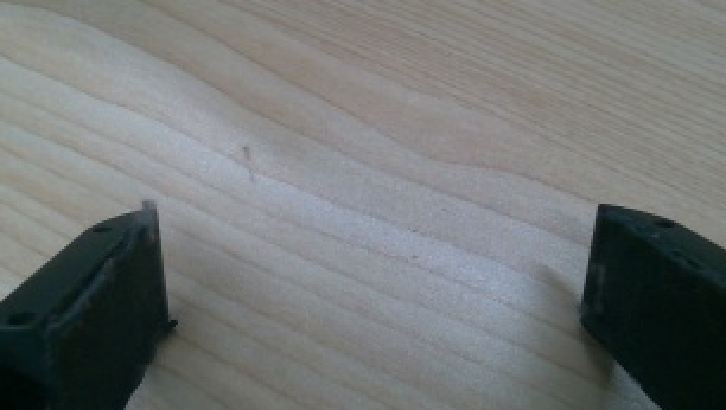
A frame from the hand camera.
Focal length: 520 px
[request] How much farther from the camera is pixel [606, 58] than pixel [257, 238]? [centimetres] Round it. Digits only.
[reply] 3
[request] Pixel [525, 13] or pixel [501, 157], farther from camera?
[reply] pixel [525, 13]
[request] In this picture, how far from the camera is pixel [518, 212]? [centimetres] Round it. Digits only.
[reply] 12
